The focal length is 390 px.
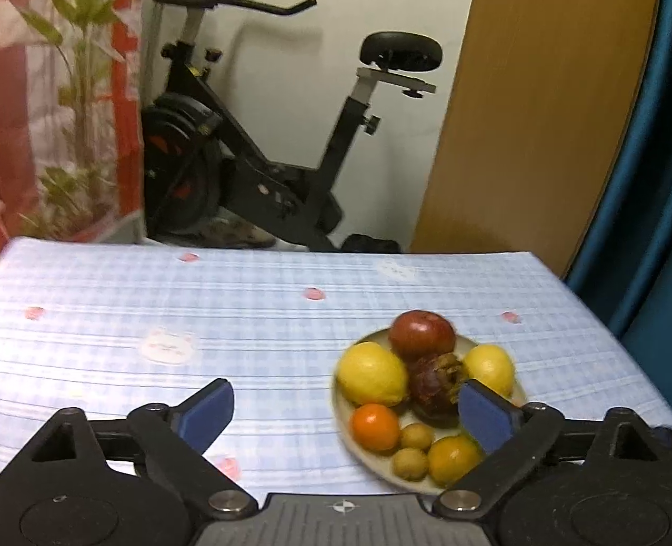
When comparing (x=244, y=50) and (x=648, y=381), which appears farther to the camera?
(x=244, y=50)

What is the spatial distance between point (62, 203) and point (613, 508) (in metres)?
1.13

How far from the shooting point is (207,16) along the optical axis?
1.05m

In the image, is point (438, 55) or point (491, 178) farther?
point (438, 55)

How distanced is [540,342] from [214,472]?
1.566 ft

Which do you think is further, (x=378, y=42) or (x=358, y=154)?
(x=358, y=154)

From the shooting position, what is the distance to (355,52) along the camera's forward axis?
1.12m

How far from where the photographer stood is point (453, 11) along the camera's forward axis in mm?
998

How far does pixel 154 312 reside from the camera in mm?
399

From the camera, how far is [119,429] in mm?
80

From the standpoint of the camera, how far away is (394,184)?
131.9cm

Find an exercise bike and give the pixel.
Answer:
(268, 191)

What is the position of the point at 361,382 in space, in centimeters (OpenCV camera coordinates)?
(2.1, 9.2, 32.3)

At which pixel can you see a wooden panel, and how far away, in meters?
(535, 93), 0.540 meters

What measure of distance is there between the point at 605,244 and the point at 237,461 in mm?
694

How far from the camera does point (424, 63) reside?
832 mm

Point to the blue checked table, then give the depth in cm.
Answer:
(140,315), 39.1 cm

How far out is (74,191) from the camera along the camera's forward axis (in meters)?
0.88

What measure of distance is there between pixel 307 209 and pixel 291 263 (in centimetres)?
64.2

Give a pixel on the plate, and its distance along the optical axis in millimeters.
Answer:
(344, 420), 320 millimeters

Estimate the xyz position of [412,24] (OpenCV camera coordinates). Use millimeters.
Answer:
(228, -783, 1045)
